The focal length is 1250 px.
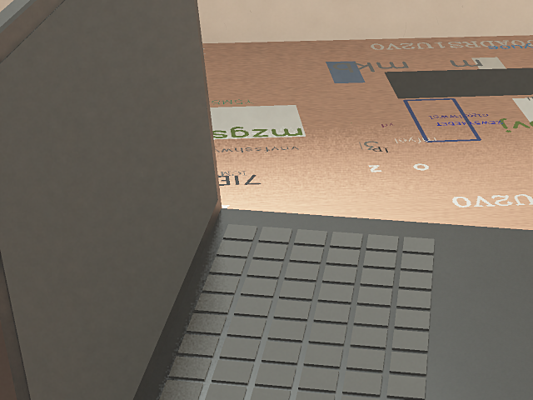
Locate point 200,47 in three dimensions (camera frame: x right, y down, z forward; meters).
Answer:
(-0.035, -0.080, 0.656)

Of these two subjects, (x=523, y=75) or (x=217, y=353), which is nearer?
(x=217, y=353)

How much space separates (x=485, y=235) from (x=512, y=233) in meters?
0.01

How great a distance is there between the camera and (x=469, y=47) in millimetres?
989

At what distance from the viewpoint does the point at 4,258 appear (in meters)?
0.38

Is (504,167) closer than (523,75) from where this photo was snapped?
Yes

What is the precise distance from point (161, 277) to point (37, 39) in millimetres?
178

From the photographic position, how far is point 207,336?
1.890 feet

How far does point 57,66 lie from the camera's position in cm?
43.5

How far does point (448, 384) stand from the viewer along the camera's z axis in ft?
1.78

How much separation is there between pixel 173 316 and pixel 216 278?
0.04 meters

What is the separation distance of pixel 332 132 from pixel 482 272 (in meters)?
0.22

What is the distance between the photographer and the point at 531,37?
3.328 feet

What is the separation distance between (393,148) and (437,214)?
9.7 centimetres

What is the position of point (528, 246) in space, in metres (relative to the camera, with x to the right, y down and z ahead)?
(0.138, 0.024, 0.660)

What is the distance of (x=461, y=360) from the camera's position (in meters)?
0.56

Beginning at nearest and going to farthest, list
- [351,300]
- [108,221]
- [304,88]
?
[108,221]
[351,300]
[304,88]

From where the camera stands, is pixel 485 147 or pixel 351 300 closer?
pixel 351 300

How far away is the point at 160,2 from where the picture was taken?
0.57m

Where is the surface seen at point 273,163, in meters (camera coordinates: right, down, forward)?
(0.004, -0.023, 0.784)

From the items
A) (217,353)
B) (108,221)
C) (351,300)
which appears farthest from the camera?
(351,300)

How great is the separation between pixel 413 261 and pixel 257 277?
0.08m

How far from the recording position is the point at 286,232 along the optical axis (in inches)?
26.43
